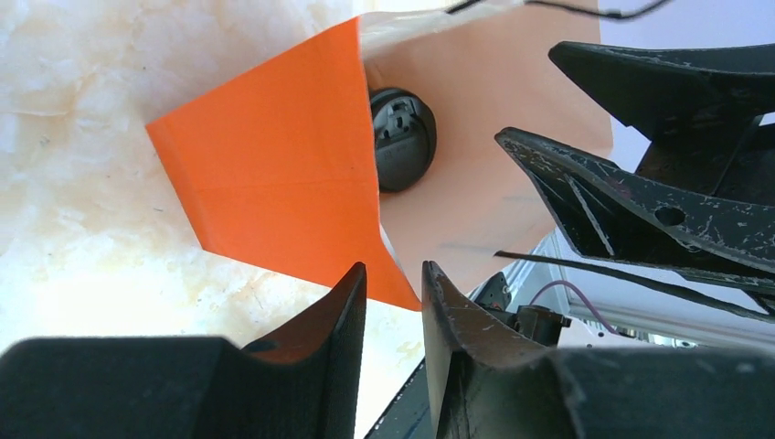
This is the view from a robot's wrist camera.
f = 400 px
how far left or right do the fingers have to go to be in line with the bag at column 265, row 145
6.4 cm to the left.
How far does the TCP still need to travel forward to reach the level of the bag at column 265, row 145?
Roughly 7.3 cm.
